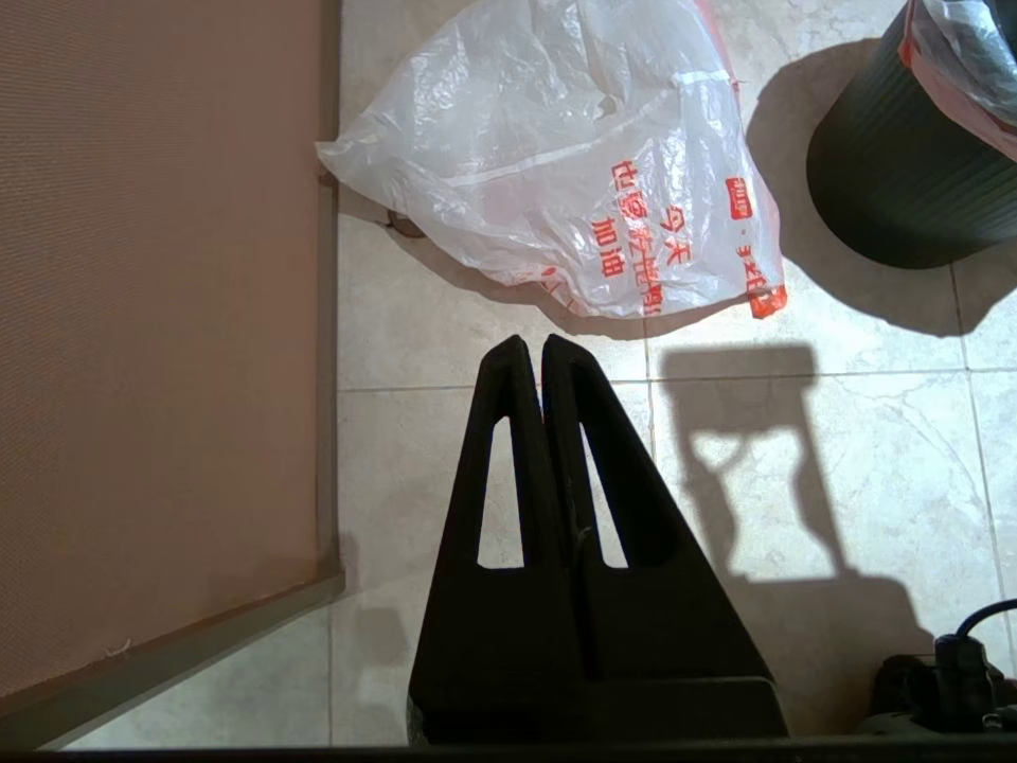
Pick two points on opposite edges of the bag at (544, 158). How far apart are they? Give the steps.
True size ≈ 37.7 cm
Opposite edges: (321, 158), (750, 158)
Size in the image = 750 - 321 = 429 px
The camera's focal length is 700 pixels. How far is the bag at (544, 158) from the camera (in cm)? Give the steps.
Depth = focal length × true size / size in the image = 700 × 37.7 / 429 = 61.5 cm
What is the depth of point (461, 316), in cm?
68.8
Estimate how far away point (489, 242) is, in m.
0.608
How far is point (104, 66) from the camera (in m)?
0.338
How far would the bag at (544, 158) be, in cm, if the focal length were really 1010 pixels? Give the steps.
Depth = focal length × true size / size in the image = 1010 × 37.7 / 429 = 88.8 cm
